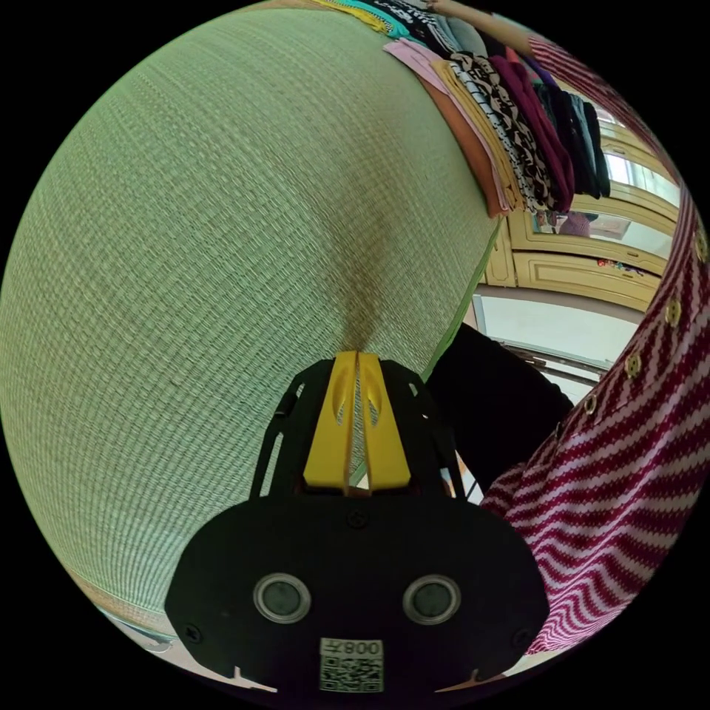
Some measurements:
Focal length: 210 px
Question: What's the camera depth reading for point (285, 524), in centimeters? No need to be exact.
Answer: approx. 4 centimeters

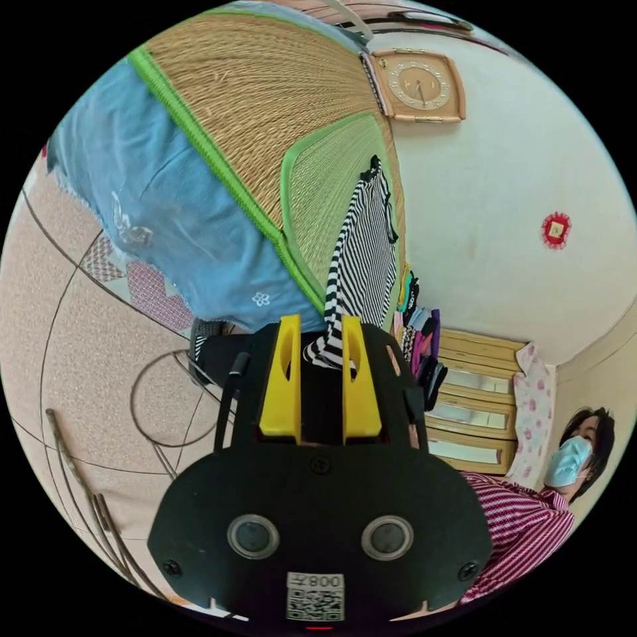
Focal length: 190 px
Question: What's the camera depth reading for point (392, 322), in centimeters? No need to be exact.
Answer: approx. 107 centimeters

